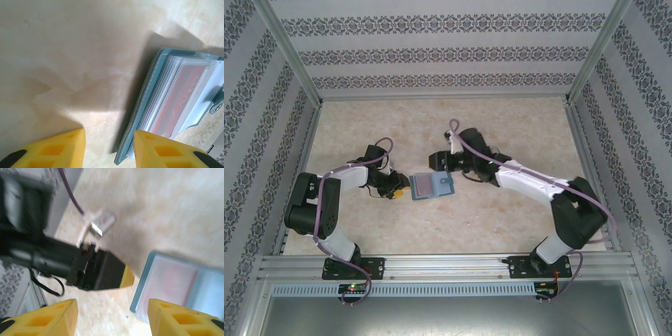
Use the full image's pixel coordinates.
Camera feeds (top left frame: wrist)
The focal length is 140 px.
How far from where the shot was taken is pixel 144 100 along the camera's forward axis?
9.8 centimetres

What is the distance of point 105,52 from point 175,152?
5.9 centimetres

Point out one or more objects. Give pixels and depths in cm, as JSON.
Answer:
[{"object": "red card", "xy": [180, 97], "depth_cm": 11.8}, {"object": "card holder", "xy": [154, 105], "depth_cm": 10.0}]

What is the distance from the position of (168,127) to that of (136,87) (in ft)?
0.205

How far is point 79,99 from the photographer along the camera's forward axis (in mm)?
77

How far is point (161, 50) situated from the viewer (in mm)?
84

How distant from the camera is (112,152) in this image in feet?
0.423

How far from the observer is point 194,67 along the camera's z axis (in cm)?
10.6

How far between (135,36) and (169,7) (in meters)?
0.028

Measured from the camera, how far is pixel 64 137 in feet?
0.251

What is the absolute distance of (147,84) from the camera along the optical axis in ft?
0.298

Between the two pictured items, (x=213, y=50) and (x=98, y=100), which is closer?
(x=98, y=100)

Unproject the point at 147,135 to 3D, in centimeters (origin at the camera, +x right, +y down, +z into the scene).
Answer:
(2.0, 2.9, 8.1)

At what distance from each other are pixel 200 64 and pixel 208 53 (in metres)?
0.047

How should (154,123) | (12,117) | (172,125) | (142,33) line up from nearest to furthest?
1. (12,117)
2. (142,33)
3. (154,123)
4. (172,125)

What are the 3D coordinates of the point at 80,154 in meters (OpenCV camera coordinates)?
(-0.018, 0.040, 0.081)

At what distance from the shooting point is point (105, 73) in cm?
7.9

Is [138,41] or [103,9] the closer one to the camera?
[103,9]
